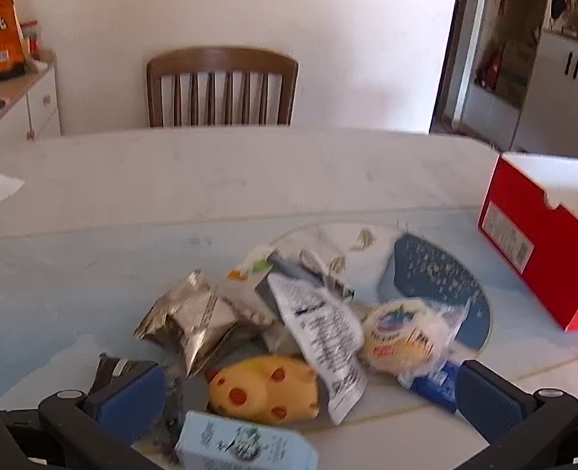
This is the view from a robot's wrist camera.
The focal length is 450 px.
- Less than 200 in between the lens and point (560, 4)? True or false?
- True.
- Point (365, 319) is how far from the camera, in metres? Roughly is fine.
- 0.37 m.
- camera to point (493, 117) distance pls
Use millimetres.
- 2836 mm.
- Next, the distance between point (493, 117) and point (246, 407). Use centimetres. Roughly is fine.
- 309 cm.
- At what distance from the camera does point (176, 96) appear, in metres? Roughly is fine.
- 1.28 m.
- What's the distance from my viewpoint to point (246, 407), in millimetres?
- 273 mm.
